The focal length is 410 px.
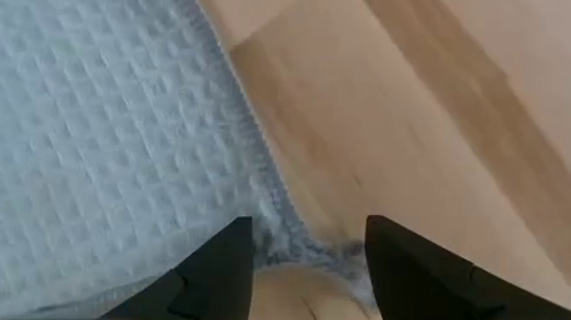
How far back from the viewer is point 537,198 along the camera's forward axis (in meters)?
0.107

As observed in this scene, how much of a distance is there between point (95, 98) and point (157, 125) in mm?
21

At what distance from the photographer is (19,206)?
0.124 meters

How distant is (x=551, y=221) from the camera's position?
10.6cm

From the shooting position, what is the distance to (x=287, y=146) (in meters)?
0.115

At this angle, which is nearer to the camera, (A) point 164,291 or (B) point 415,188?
(A) point 164,291

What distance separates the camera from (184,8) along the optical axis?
11.7 centimetres

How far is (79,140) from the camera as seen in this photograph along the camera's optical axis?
0.120m

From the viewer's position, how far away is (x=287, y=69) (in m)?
0.115

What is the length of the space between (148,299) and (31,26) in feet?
0.335

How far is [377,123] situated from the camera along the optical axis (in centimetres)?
11.2

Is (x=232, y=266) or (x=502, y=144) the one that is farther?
(x=502, y=144)

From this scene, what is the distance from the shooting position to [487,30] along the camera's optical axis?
0.354 feet

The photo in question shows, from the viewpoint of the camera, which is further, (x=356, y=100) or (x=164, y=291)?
(x=356, y=100)

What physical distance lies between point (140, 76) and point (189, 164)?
0.029 meters

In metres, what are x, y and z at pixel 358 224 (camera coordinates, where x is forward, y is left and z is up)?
(0.113, -0.020, -0.018)

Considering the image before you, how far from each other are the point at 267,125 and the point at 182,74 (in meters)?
0.029

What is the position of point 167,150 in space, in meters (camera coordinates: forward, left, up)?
(0.117, 0.034, 0.003)

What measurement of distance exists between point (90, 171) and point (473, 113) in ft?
0.358

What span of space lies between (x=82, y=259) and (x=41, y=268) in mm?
14

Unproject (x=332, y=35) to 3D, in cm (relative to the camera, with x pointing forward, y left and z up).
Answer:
(11.4, -1.3, 3.4)
